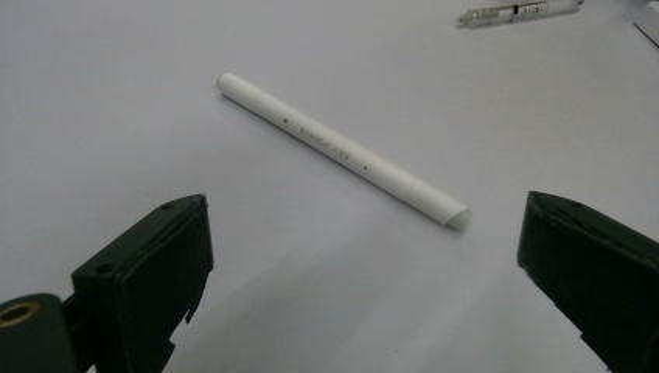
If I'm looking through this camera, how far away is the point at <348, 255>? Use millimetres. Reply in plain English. Seen from the camera, the point at <348, 255> lies at a depth of 141 millimetres.
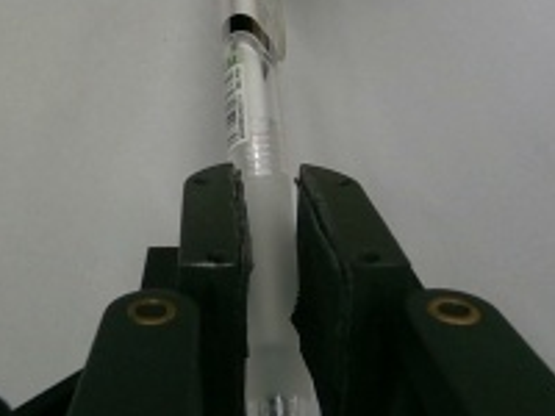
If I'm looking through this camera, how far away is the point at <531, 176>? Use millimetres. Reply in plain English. Seen from the camera, the point at <531, 176> lies at a depth of 159 millimetres.
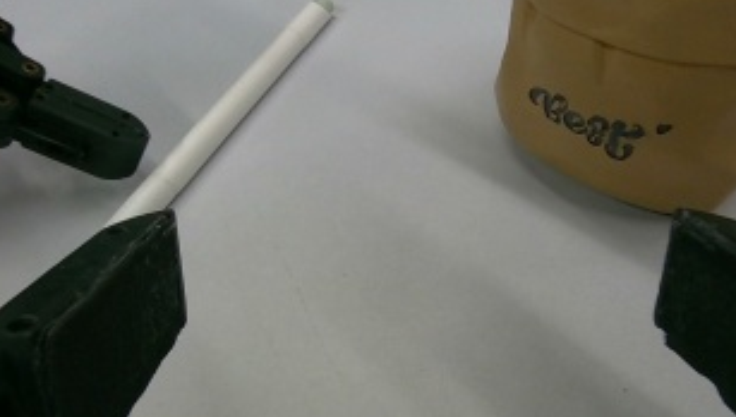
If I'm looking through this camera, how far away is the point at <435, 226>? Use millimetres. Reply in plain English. Seen from the camera, the point at <435, 226> lies at a depth of 171 millimetres.
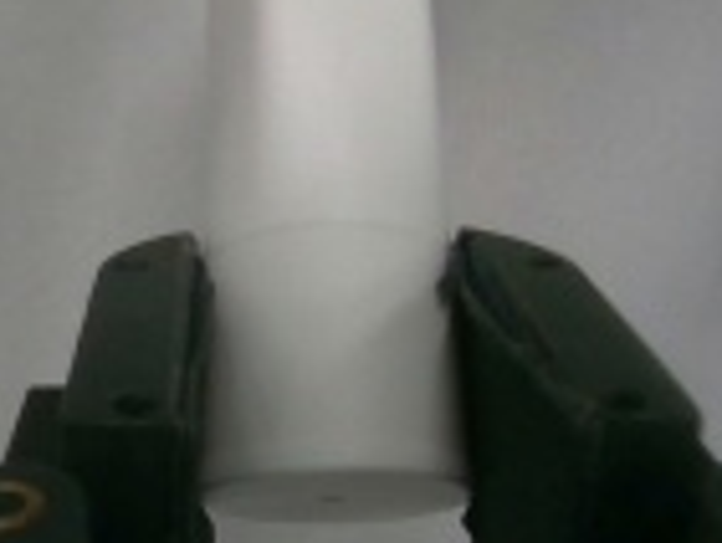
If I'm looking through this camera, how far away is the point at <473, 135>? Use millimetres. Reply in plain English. Seen from the camera, the point at <473, 135> lies at a depth of 180 millimetres.
